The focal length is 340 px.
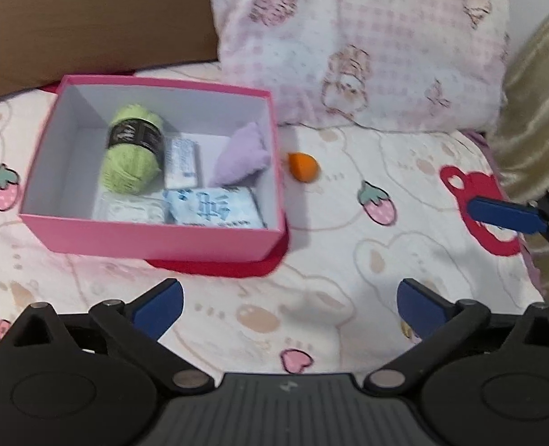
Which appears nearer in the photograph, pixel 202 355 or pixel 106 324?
pixel 106 324

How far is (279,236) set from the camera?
353 mm

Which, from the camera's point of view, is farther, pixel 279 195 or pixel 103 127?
pixel 103 127

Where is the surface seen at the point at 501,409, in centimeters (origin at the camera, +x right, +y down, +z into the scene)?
(4.1, 3.6, 4.5)

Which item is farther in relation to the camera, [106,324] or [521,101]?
[521,101]

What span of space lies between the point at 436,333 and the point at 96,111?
19.13 inches

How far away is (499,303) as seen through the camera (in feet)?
1.67

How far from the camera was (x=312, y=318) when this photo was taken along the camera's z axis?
0.42 metres

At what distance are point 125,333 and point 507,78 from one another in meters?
1.21

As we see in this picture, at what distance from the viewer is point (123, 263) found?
381 millimetres

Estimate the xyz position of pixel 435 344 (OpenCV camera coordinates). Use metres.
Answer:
(0.039, 0.030, 0.071)

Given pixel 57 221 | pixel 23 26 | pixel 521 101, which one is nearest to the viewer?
pixel 57 221

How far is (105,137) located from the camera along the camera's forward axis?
0.45 metres

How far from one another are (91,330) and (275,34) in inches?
19.32

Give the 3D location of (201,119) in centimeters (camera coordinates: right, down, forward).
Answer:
(-10.7, -14.9, 46.4)

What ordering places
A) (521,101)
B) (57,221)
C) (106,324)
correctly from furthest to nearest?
(521,101) → (57,221) → (106,324)

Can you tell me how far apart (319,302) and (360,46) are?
0.41m

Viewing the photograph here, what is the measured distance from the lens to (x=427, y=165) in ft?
2.00

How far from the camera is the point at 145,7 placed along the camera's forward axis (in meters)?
0.41

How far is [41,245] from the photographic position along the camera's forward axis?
351 mm

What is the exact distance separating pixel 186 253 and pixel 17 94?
0.42 meters

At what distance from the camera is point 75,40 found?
1.294 feet

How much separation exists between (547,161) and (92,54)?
1173mm
